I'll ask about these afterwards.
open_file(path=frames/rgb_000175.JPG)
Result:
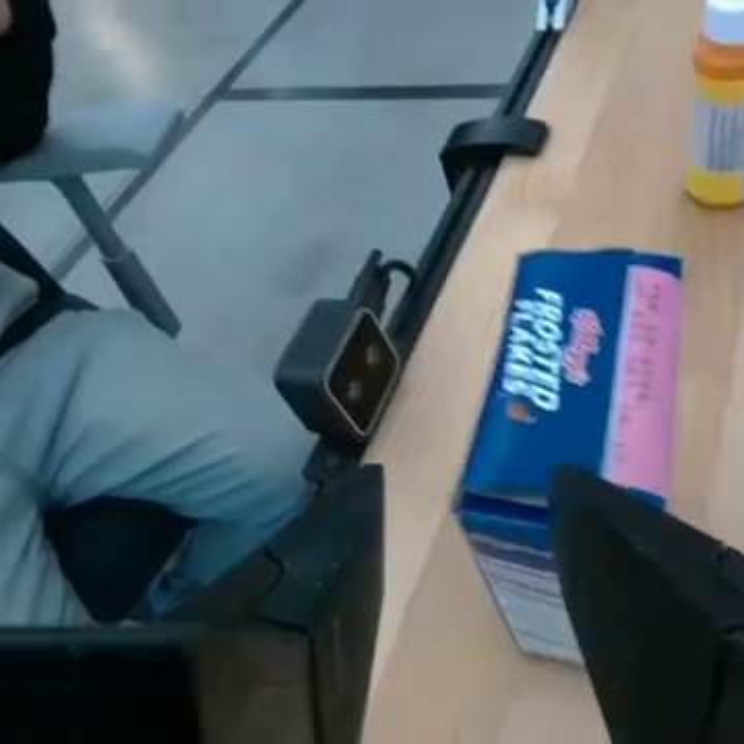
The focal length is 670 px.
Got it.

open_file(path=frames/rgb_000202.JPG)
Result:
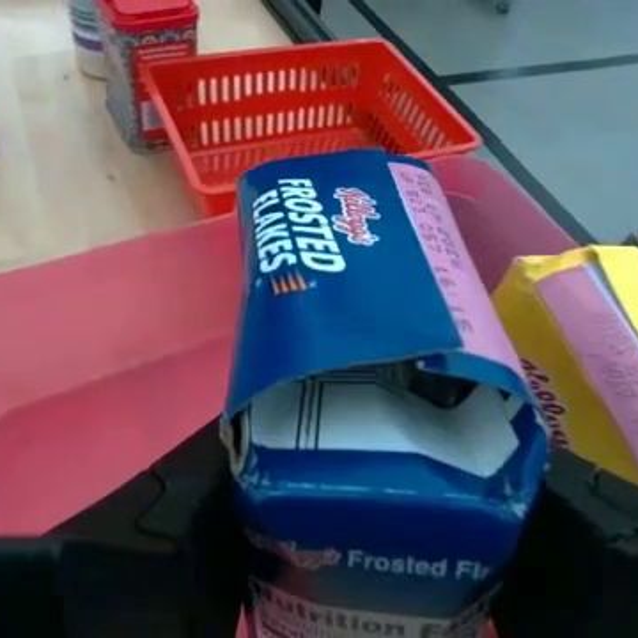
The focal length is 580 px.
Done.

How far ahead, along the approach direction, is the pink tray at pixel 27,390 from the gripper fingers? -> around 115 mm
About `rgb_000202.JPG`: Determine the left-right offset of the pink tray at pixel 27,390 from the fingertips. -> left by 121 mm
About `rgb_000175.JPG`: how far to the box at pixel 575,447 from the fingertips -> around 30 mm
